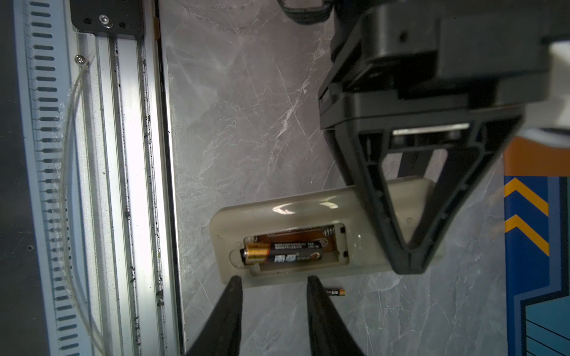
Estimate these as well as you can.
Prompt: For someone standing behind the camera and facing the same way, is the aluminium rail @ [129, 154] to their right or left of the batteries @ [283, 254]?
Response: left

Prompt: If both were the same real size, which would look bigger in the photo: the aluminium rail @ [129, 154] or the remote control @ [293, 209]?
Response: the remote control

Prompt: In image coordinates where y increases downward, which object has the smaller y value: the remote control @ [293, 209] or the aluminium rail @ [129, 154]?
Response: the aluminium rail

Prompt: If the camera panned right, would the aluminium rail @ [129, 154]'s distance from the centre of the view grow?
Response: yes

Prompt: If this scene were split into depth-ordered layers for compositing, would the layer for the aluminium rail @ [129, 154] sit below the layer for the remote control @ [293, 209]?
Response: yes

